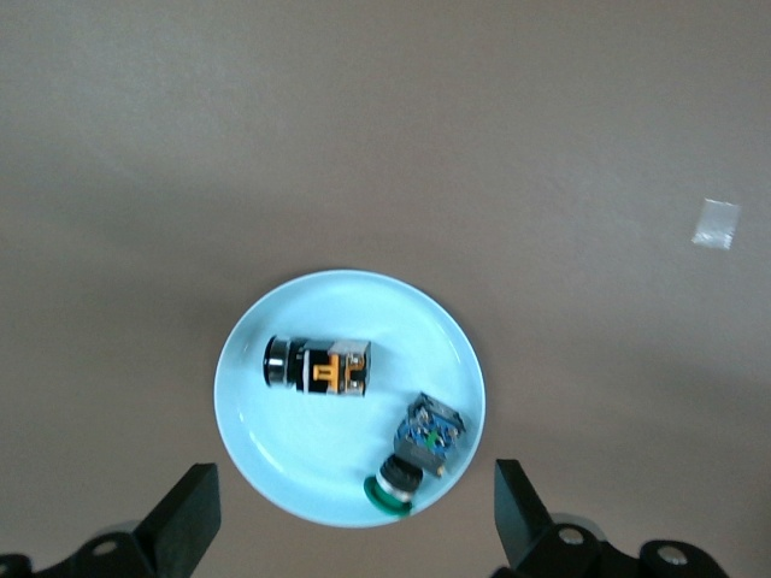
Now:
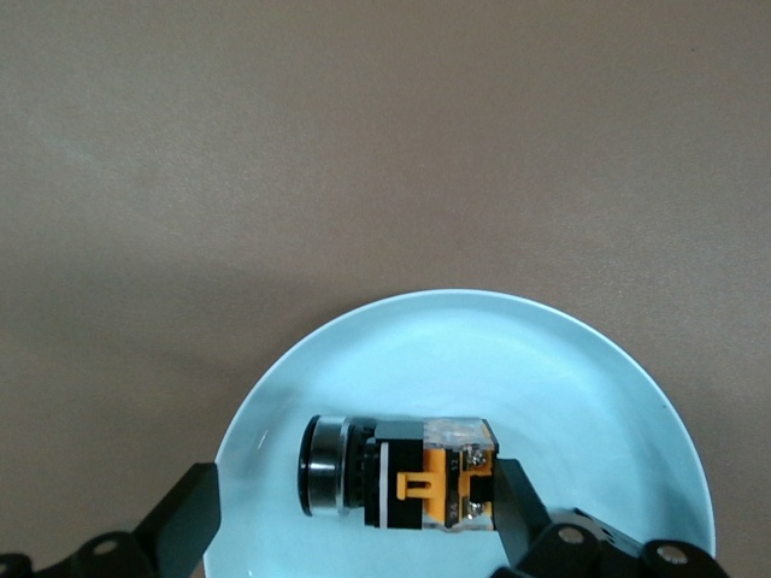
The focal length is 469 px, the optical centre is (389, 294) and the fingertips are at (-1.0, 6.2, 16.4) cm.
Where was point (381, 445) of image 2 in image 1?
[305, 351]
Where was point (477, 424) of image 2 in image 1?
[365, 344]
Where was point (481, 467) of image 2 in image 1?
[357, 366]
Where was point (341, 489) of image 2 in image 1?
[285, 373]
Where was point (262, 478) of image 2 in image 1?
[245, 368]
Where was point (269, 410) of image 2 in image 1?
[250, 330]
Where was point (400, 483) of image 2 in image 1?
[315, 371]
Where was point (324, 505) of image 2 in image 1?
[277, 381]
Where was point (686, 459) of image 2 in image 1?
[474, 366]
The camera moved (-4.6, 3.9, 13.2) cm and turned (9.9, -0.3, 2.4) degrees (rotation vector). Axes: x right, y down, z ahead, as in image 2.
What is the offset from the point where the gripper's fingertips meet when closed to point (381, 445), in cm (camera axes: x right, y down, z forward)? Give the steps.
In image 1: (305, 351)
Lens distortion: small
With the camera's turn undone = (305, 351) rotated by (-9.9, 0.3, -2.4) degrees = (309, 439)
Parallax in x = 309 − 381 = -72 px
Pixels from centre = 309 − 389 = -80 px
Depth = (focal length × move right − pixels from centre × move ahead) / parallax = (469 × (-4.6) − (-80) × 13.2) / (-72) = (-2157.4 − (-1056)) / (-72) = -1101.4 / (-72) = 15.3 cm
Right of the camera = (x − centre x) × depth / focal length = (381 − 389) × 15.3 / 469 = -0.3 cm
Down from the camera = (y − centre y) × depth / focal length = (445 − 294) × 15.3 / 469 = 4.9 cm
Offset = (right, down, depth) − fingertips = (-0.3, 4.9, 15.3) − (-1.0, 6.2, 16.4) = (0.7, -1.3, -1.1) cm
Is that point where the fingertips would close? maybe
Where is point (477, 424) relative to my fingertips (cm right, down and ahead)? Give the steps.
In image 1: (365, 344)
Lens distortion: small
With the camera's turn undone = (365, 344) rotated by (-9.9, 0.3, -2.4) degrees = (371, 429)
Parallax in x = 371 − 477 = -106 px
Pixels from centre = 371 − 389 = -18 px
Depth = (focal length × move right − pixels from centre × move ahead) / parallax = (469 × (-4.6) − (-18) × 13.2) / (-106) = (-2157.4 − (-237.6)) / (-106) = -1919.8 / (-106) = 18.1 cm
Right of the camera = (x − centre x) × depth / focal length = (477 − 389) × 18.1 / 469 = 3.4 cm
Down from the camera = (y − centre y) × depth / focal length = (424 − 294) × 18.1 / 469 = 5.0 cm
Offset = (right, down, depth) − fingertips = (3.4, 5.0, 18.1) − (-1.0, 6.2, 16.4) = (4.4, -1.2, 1.7) cm
Is that point where the fingertips would close? no
